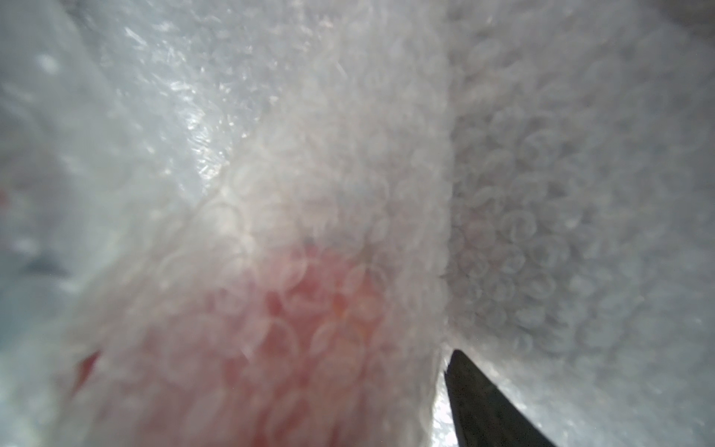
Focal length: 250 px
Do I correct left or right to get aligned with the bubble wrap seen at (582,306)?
I'd say right.
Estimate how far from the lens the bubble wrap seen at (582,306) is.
0.082 metres from the camera.
